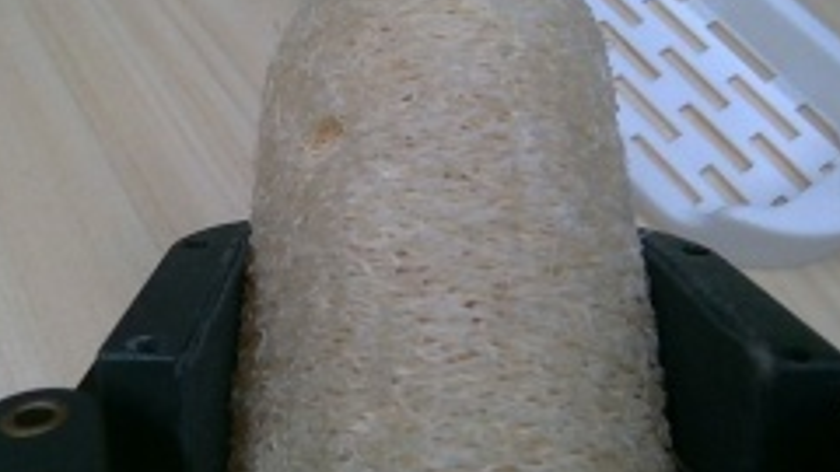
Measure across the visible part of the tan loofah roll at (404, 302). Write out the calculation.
Real span ~ 4.4 cm
Endpoints: (250, 302), (645, 302)
Span in the image = 645 - 250 = 395 px
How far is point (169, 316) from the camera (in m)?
0.07
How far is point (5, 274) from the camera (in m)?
0.16
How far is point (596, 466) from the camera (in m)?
0.07
